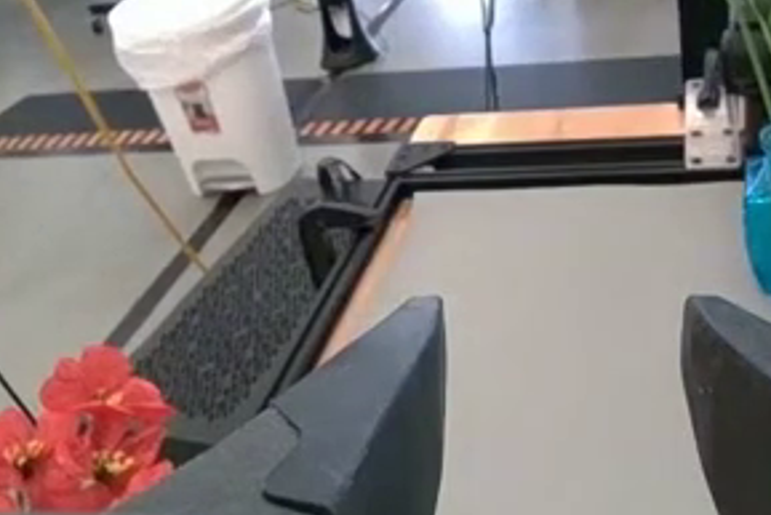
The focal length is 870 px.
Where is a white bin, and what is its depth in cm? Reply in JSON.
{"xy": [193, 30], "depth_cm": 232.4}
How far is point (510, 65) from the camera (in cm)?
316.6
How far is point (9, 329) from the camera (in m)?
2.236
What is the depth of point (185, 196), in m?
2.719
